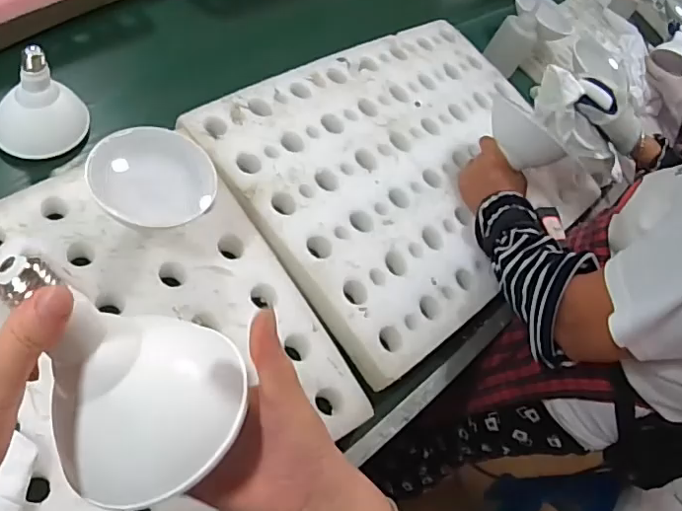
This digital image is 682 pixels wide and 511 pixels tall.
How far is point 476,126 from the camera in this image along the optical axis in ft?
2.803

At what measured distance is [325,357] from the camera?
58.4cm

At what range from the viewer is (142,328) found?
0.918ft

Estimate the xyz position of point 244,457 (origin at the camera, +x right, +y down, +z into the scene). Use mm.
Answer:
(-51, 109, 314)

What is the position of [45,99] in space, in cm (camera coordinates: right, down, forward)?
(-30.6, -18.3, 59.5)

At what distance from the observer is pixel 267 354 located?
0.294 meters

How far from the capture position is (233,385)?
0.964 ft

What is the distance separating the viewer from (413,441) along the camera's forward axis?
99.1 cm

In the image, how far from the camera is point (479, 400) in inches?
30.15

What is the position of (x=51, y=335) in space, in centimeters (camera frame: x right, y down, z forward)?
(-11.9, 3.2, 22.9)

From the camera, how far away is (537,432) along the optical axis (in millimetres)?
729

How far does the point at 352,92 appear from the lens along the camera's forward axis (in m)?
0.792
